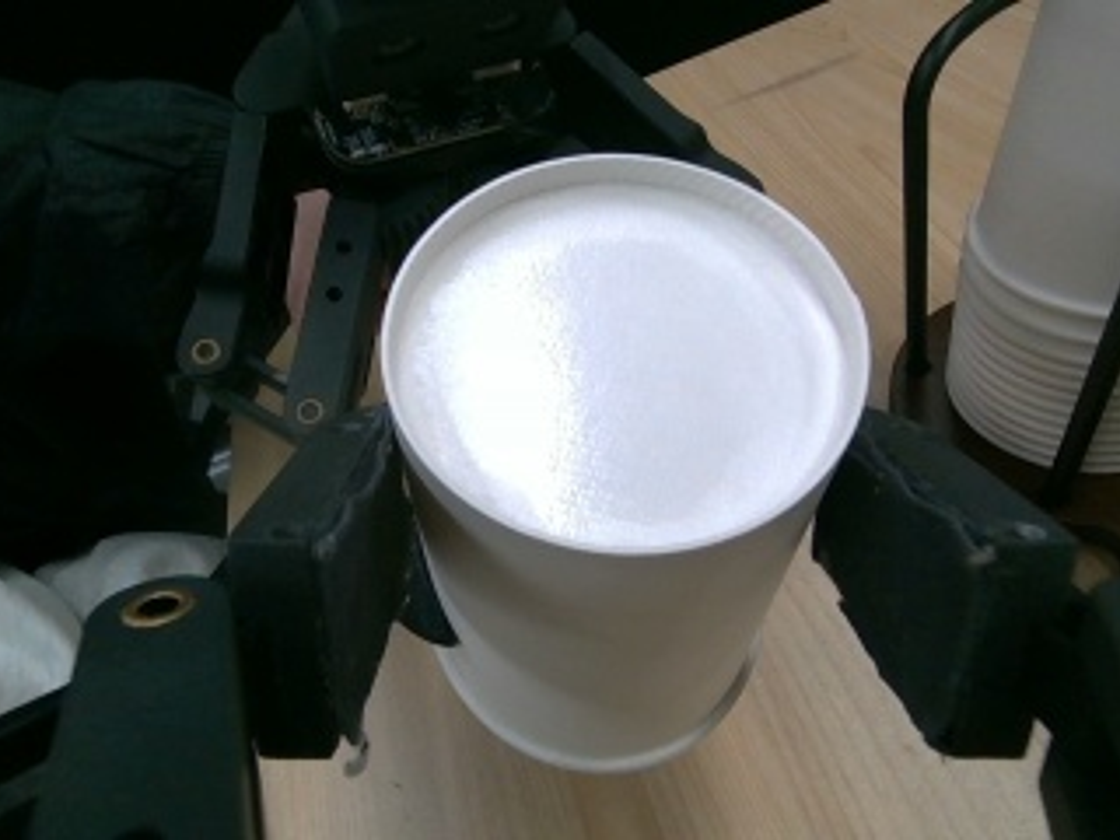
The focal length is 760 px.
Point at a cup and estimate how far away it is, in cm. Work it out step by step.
Location: (628, 327)
Edge pixels: (384, 360), (798, 539)
Size in the image = √((798 − 384)² + (539 − 360)²) = 451 px
Physical size ≈ 5.0 cm
Distance from the camera = focal length × physical size / size in the image = 760 × 5.0 / 451 = 8.4 cm
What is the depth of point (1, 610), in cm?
27.7
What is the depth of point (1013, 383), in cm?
22.1
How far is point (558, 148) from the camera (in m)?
0.162
